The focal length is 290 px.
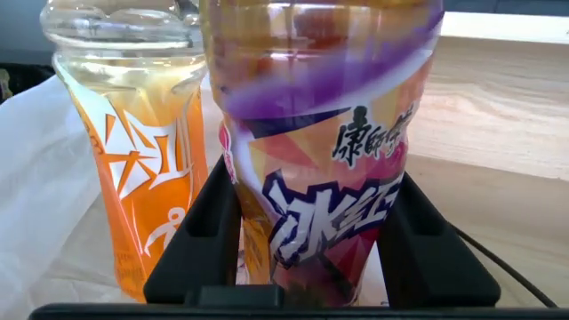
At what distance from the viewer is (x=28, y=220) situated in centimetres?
17.0

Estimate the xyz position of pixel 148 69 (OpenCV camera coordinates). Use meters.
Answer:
(-0.049, -0.033, 0.106)

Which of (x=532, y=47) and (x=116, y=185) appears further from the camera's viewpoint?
(x=532, y=47)

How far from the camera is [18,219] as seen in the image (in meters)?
0.164

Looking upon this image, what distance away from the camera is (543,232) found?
0.258 meters

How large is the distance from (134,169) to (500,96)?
1.238 feet

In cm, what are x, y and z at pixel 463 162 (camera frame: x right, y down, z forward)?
(23.3, 0.3, 36.5)

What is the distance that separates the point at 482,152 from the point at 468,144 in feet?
0.065

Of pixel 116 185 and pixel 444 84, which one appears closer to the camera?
pixel 116 185

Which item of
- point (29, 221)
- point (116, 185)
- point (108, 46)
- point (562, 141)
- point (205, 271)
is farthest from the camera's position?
point (562, 141)

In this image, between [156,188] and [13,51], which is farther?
[13,51]

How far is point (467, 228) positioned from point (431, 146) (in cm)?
13.6

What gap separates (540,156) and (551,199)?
60 millimetres

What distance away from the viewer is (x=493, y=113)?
0.332 metres

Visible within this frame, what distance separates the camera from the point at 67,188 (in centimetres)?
19.8

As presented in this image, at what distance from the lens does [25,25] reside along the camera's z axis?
0.311 metres

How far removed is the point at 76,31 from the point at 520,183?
42.1 centimetres

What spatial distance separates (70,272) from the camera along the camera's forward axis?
184 millimetres

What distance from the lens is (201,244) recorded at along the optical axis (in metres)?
0.076

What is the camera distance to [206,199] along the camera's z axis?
3.61 inches

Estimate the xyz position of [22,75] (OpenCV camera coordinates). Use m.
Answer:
(-0.409, -0.135, 0.456)

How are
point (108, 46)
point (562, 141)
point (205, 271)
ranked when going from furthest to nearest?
point (562, 141)
point (108, 46)
point (205, 271)

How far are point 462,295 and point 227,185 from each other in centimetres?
7.1
